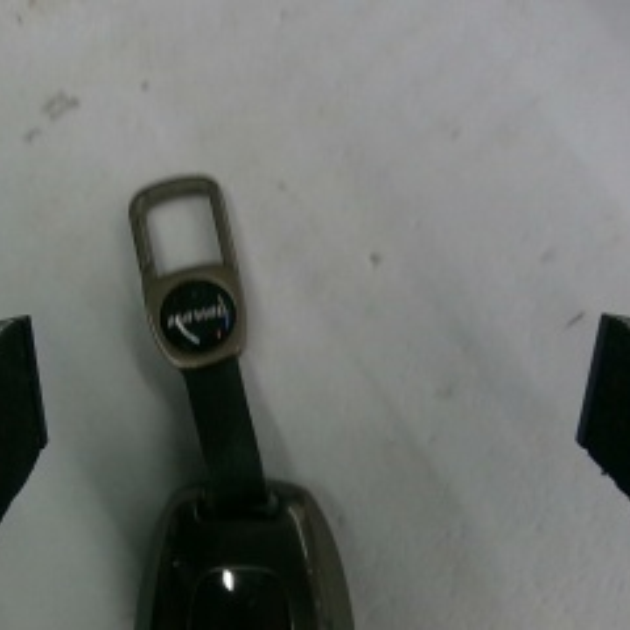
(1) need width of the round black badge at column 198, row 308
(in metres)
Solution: 0.015 metres.
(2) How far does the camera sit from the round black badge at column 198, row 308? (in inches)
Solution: 4.6 inches.
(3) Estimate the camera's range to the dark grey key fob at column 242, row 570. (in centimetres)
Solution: 10.1 centimetres.
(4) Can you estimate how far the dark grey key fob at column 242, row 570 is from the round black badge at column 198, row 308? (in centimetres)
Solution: 5.0 centimetres.
